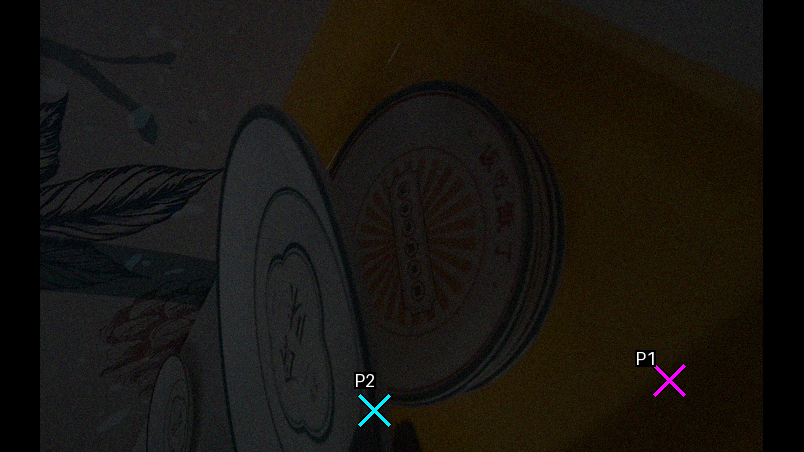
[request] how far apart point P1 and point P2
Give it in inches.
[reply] ~6.0 inches
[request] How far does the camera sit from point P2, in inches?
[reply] ~3.2 inches
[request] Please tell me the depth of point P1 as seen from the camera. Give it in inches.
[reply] ~6.6 inches
